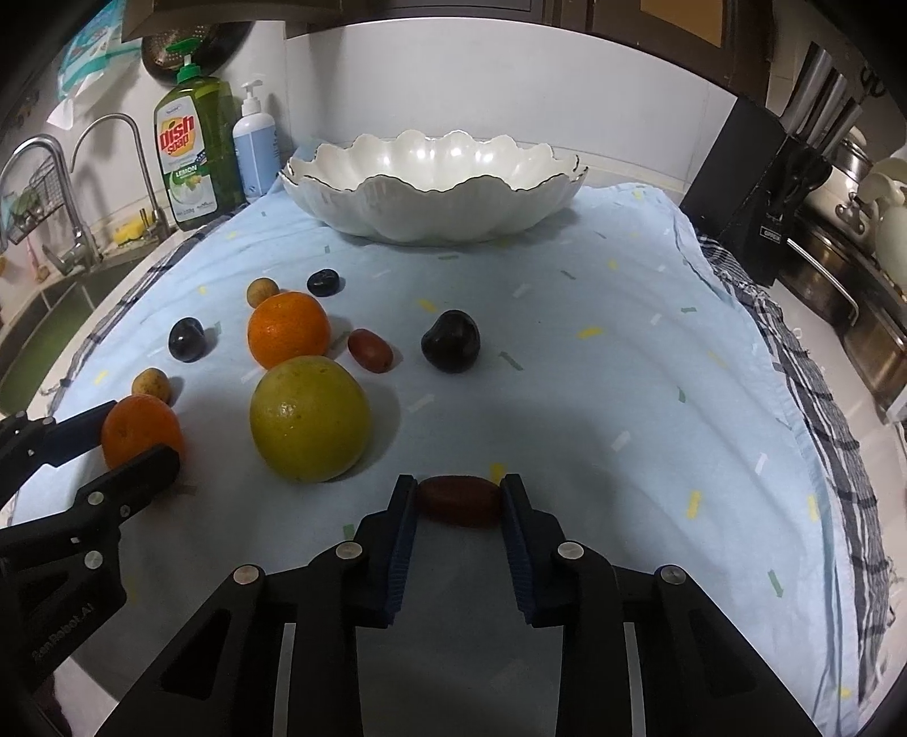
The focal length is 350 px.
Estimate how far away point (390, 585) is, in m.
0.068
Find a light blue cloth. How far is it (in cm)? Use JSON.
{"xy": [622, 382], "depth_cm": 17.1}
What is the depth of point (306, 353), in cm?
16.0
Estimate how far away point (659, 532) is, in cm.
11.7
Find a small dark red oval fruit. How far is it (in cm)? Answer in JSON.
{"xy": [454, 500], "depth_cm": 11.2}
